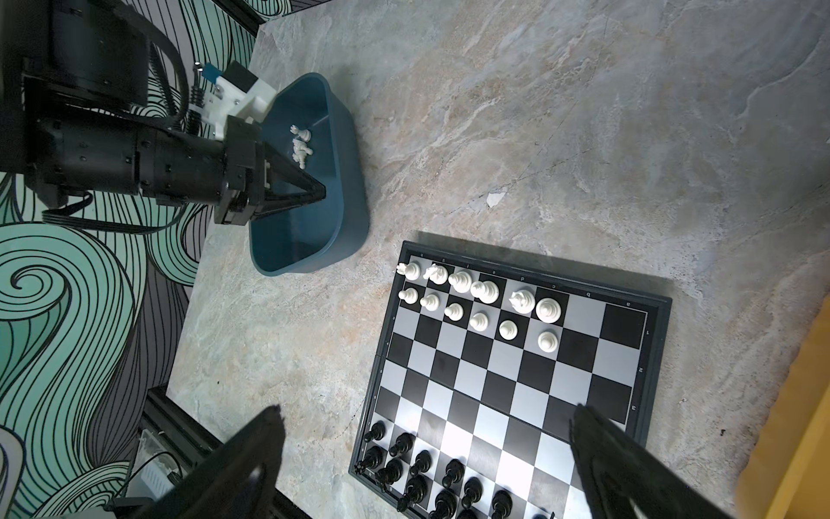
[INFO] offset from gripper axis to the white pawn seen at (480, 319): 2 inches to the right, 3 inches down
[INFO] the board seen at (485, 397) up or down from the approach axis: Down
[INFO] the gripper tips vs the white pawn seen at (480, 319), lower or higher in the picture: Lower
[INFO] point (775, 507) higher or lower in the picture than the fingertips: Lower
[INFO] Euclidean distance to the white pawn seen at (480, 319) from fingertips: 7 inches
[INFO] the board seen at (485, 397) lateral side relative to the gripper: Right
